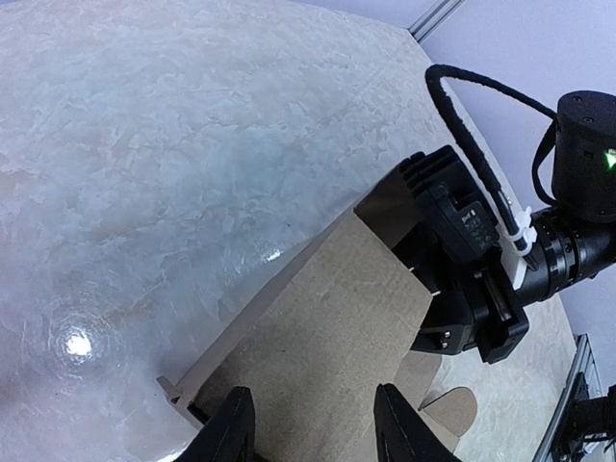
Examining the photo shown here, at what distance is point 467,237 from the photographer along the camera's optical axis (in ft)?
0.423

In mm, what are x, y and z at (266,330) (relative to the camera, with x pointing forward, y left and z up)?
(110, 14, -33)

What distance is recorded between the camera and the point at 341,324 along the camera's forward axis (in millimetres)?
123

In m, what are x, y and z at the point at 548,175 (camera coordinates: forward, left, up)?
(0.511, -0.438, 0.103)

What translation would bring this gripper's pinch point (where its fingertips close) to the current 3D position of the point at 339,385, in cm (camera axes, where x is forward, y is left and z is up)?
(1.9, -1.0, -0.4)

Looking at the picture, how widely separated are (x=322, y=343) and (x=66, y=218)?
17.0cm

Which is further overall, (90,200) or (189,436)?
(90,200)

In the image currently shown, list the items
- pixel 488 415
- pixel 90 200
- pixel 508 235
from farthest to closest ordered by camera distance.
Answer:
pixel 488 415 > pixel 90 200 > pixel 508 235

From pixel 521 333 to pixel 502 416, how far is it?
0.246m

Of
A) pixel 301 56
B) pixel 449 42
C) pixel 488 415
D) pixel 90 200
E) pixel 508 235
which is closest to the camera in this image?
pixel 508 235

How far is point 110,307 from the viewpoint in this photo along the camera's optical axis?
16.9 centimetres

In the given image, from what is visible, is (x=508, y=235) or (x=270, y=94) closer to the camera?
(x=508, y=235)

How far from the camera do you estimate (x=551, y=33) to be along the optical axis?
43.3cm

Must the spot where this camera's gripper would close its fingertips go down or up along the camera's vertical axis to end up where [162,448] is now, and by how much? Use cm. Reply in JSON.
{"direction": "down", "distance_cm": 7.1}

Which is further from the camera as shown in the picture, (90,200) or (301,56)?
(301,56)

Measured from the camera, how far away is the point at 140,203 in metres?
0.202

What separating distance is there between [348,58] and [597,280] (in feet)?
1.993

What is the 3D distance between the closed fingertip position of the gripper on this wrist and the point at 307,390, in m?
0.014

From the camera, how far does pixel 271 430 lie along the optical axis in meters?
0.097

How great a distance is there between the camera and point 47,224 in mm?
164

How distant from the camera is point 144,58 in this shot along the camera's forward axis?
244 mm

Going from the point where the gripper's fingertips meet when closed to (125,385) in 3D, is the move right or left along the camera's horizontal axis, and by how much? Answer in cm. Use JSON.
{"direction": "left", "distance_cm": 10.3}

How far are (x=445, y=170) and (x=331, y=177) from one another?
18.2cm

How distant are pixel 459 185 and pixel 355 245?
0.162 ft

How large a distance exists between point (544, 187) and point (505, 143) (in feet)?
0.362

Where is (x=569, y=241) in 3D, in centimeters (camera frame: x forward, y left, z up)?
(16.6, -15.9, -0.6)

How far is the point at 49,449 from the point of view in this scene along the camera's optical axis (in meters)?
0.118
